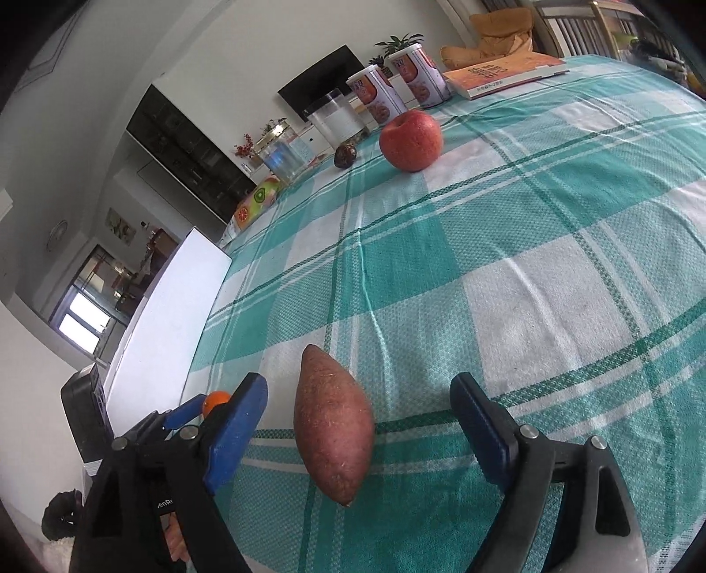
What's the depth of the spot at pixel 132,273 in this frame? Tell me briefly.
157.0 in from the camera.
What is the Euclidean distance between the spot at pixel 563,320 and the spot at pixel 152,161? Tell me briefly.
Approximately 204.3 in.
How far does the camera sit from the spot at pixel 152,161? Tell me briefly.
Looks like 121.8 in.
